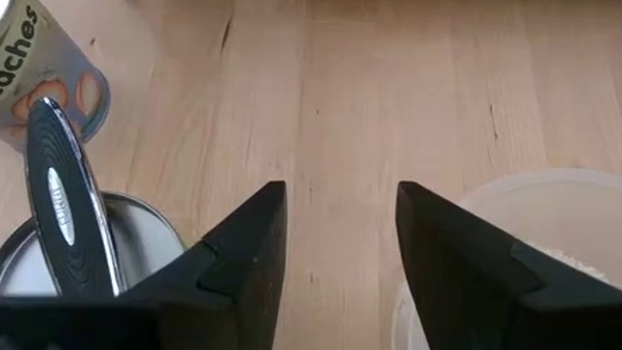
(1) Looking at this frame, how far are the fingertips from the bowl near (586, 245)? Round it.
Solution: 17 cm
